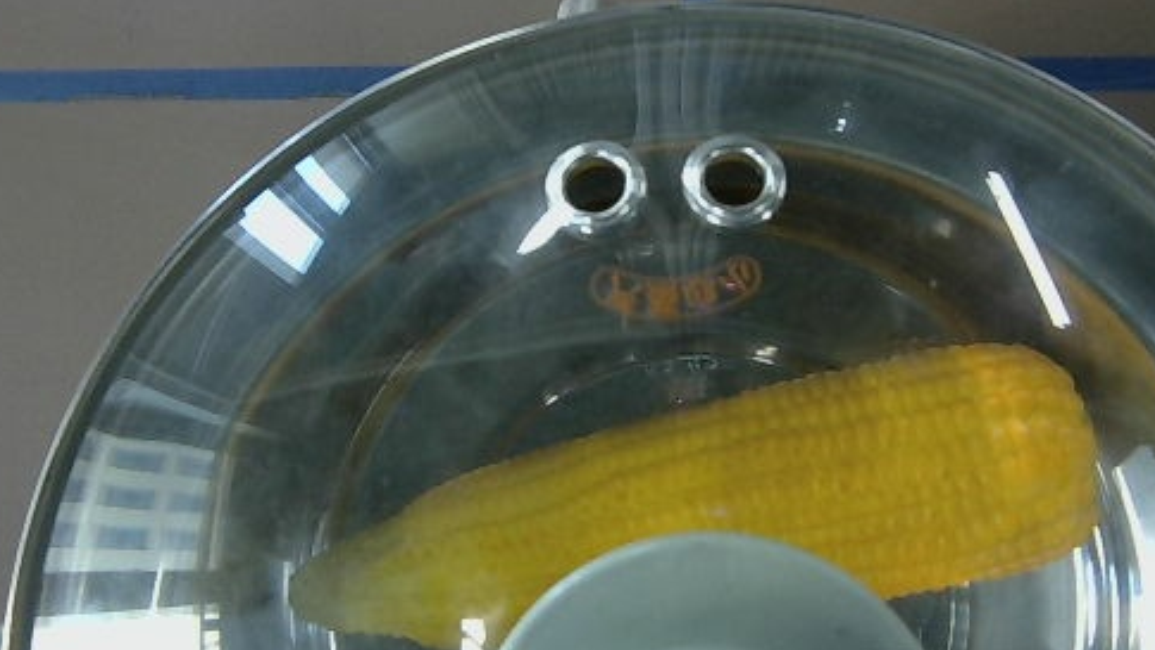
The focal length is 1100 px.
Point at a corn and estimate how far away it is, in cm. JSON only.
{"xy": [927, 470], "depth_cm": 22.5}
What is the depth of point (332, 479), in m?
0.248
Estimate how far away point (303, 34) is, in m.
0.334
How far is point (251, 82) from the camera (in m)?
0.335
